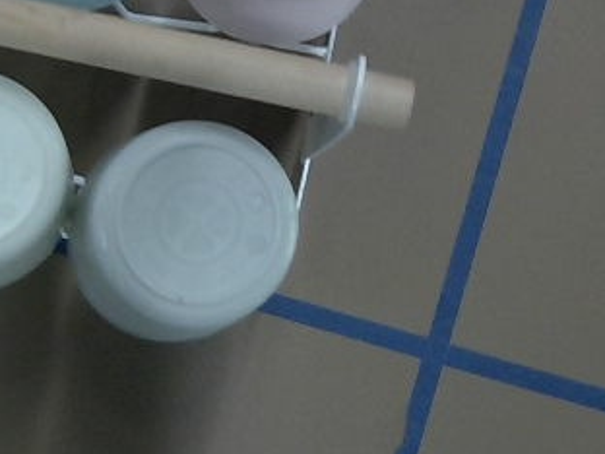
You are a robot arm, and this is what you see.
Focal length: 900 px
straight-line distance the spot at pixel (549, 421) to the spot at pixel (561, 191) (millimeters): 102
straight-line distance the spot at pixel (441, 227) to the spot at pixel (286, 249) (millimeters): 172
straight-line distance the spot at pixel (142, 47) to the spot at pixel (540, 357) (millimeters): 258
sensor-to-spot at pixel (540, 357) distance (millimeters): 413
